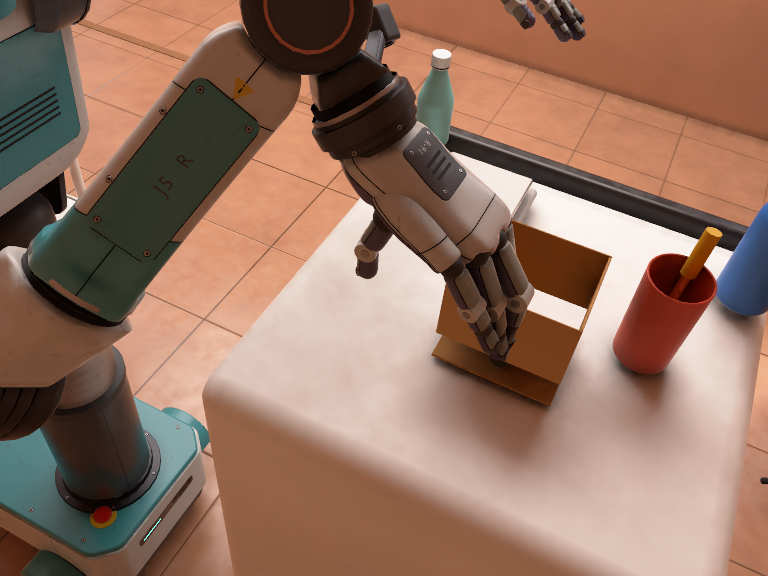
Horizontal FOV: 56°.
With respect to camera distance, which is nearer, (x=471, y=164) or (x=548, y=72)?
(x=471, y=164)

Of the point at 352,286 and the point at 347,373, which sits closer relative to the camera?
the point at 347,373

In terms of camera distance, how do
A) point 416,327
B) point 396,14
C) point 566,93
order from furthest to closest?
point 396,14
point 566,93
point 416,327

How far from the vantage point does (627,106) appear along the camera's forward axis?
2.929 metres

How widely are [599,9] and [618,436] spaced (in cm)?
242.3

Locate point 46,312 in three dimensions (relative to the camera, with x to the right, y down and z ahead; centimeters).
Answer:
(-18.9, 1.4, 40.1)

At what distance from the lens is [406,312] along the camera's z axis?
0.910 m

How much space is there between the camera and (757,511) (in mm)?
1705

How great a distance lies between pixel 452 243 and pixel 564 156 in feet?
7.719

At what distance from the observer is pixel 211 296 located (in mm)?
2037

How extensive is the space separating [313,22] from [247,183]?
2.079 m

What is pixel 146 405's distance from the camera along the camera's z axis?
1518 millimetres

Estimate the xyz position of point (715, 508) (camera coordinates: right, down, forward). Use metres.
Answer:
(0.349, 0.232, 0.755)

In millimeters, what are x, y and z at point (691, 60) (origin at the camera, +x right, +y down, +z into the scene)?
(1185, -877, 2765)

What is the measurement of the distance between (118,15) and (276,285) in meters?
1.774

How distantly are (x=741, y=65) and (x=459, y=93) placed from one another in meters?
1.059

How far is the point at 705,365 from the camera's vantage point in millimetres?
889

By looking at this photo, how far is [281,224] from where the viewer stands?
2.270m

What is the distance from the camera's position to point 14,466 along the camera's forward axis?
139.9cm

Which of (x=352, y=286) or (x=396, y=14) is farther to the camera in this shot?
(x=396, y=14)

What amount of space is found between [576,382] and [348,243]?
355 mm

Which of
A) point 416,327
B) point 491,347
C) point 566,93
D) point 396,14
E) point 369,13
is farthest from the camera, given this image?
point 396,14

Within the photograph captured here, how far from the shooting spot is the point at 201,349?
1905 mm
